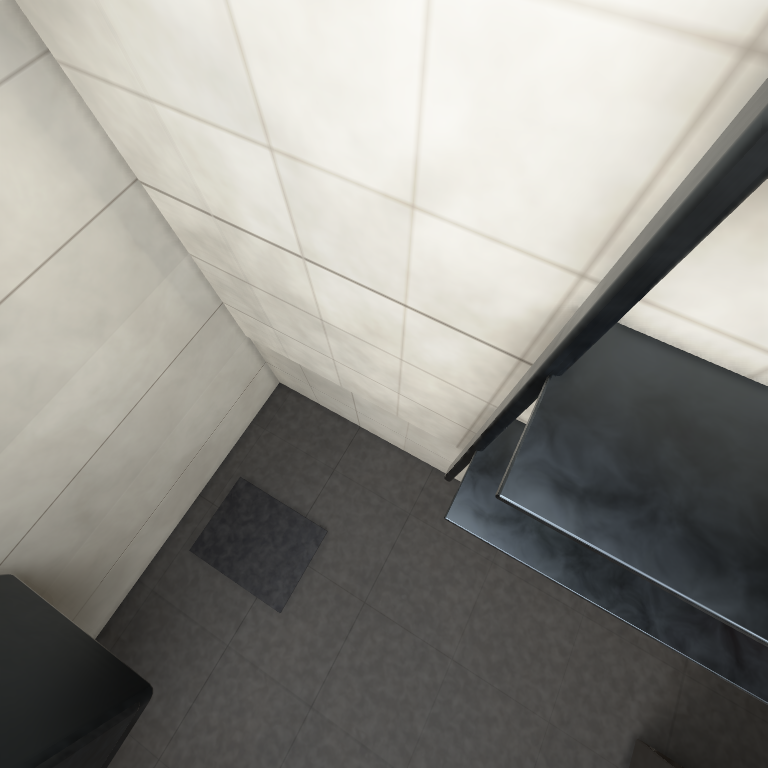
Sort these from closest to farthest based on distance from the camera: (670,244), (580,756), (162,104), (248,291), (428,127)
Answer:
(670,244), (428,127), (162,104), (248,291), (580,756)

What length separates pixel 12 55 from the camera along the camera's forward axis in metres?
0.748

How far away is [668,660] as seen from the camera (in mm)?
1883

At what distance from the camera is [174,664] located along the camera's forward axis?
189.4 cm

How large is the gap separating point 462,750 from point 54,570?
6.254 feet

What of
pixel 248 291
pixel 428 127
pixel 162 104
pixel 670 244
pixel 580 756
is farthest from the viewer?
pixel 580 756

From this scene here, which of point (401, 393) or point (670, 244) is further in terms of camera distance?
point (401, 393)

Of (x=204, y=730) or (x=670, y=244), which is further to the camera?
(x=204, y=730)

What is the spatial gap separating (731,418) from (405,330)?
573 mm

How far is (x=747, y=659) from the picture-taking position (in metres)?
0.771

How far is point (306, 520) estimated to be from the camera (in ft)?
6.981

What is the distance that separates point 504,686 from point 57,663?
1.815 metres

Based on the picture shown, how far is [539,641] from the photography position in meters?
1.917

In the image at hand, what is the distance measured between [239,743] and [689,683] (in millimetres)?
2146

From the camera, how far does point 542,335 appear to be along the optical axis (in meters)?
0.645

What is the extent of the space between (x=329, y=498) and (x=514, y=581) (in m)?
1.080

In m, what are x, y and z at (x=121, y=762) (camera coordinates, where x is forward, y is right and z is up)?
(1.754, -1.196, -1.725)

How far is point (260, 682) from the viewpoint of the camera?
1864 mm

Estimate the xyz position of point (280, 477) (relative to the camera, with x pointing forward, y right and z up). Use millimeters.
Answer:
(2234, -601, -543)

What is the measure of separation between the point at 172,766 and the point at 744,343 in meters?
2.604

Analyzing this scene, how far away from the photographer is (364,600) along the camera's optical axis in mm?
1992

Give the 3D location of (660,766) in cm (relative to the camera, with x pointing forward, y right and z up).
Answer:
(157.5, 113.2, -156.6)

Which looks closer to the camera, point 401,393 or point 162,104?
point 162,104
